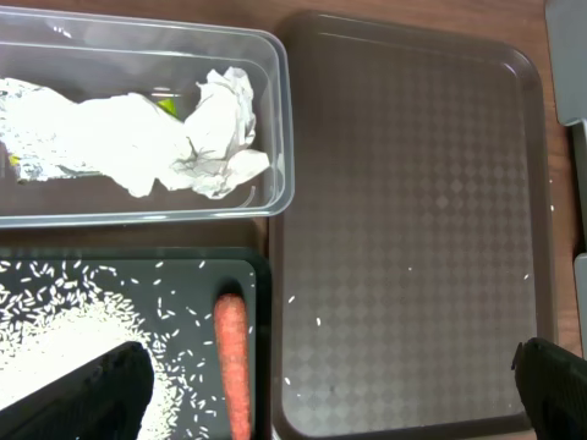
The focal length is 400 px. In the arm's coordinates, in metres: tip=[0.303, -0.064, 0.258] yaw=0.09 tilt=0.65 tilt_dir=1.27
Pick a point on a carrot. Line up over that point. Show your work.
Carrot: pixel (231, 307)
Where the gripper would land: (245, 300)
Gap right in the image ≈ -0.010 m
Gap up in the image ≈ -0.005 m
Image right, in the arm's axes = (cos(yaw), sin(yaw)) = (cos(0.09), sin(0.09)) = (0.996, 0.090)
Image up, in the arm's axes = (-sin(yaw), cos(yaw)) = (-0.090, 0.996)
Move = gap right × image right + gap up × image up = -0.010 × (0.996, 0.090) + (-0.005) × (-0.090, 0.996) = (-0.010, -0.006) m
Goal = tip + move = (0.303, -0.064) + (-0.010, -0.006) = (0.293, -0.070) m
Length of the move = √((-0.010)² + (-0.006)²) = 0.012 m
Lined up before moving (within 0.02 m)? 0.012 < 0.02, so yes
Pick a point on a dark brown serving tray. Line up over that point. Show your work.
Dark brown serving tray: pixel (410, 234)
Where the gripper would land: (245, 300)
Gap right in the image ≈ 0.161 m
Gap up in the image ≈ 0.065 m
Image right, in the arm's axes = (cos(yaw), sin(yaw)) = (cos(0.09), sin(0.09)) = (0.996, 0.090)
Image up, in the arm's axes = (-sin(yaw), cos(yaw)) = (-0.090, 0.996)
Move = gap right × image right + gap up × image up = 0.161 × (0.996, 0.090) + 0.065 × (-0.090, 0.996) = (0.155, 0.079) m
Goal = tip + move = (0.303, -0.064) + (0.155, 0.079) = (0.458, 0.015) m
Length of the move = √(0.155² + 0.079²) = 0.174 m
Lined up before moving (within 0.02 m)? 0.174 ≥ 0.02, so no
